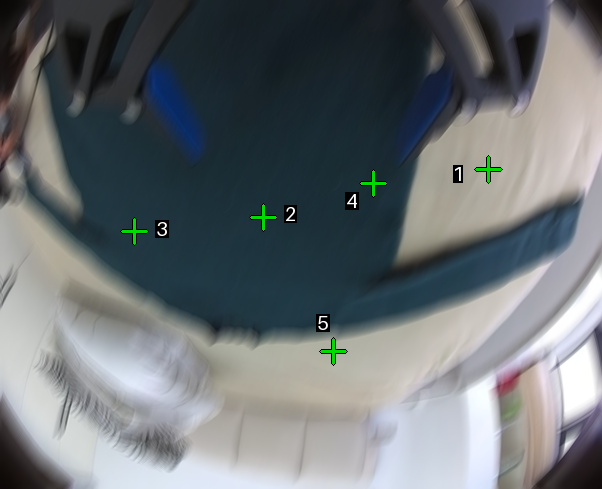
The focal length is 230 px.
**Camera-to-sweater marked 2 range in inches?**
8.6

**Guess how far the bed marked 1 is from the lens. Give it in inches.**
6.0

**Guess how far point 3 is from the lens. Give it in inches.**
10.2

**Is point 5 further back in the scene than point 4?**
Yes

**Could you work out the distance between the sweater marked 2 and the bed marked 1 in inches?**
8.7

